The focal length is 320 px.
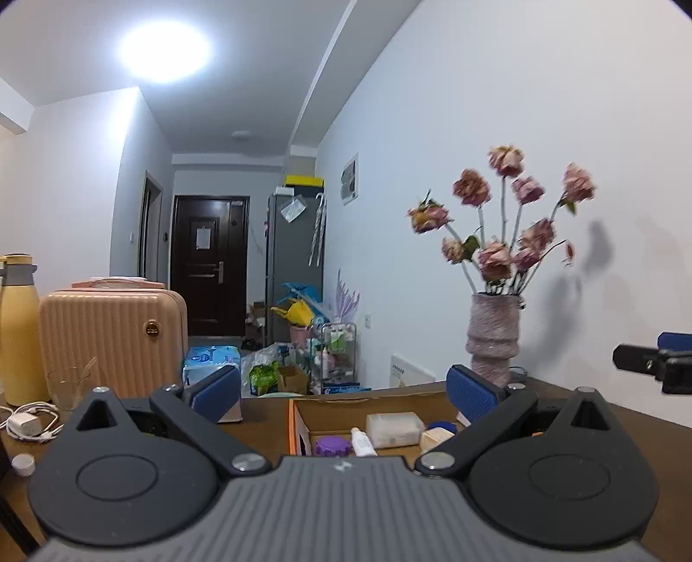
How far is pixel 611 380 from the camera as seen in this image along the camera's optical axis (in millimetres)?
551

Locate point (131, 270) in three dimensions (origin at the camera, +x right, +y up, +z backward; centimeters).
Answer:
(-221.9, 18.8, -280.6)

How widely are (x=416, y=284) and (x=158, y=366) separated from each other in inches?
49.32

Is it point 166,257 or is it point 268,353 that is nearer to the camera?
point 268,353

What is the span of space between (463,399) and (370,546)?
0.094 m

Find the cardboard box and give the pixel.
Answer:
(299, 422)

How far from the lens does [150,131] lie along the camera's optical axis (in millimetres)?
2826

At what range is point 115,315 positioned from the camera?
0.450 m

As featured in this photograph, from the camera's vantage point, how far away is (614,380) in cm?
54.3

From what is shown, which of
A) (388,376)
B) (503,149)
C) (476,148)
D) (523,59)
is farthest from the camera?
(388,376)

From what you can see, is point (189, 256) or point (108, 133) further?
point (189, 256)

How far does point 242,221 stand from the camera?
4.679m

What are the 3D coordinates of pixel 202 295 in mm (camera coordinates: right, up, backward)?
(-2149, -103, -4517)

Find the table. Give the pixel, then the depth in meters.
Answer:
[260, 426], 0.539 meters

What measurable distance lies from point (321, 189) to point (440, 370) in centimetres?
252.9

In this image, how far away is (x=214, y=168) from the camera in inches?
174.69

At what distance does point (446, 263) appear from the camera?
128.8 cm

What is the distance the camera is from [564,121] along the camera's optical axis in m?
0.651

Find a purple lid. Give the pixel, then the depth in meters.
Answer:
(331, 445), 0.452 meters

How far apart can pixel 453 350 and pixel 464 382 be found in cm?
119.0

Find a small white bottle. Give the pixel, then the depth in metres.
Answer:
(361, 441), 0.453 metres
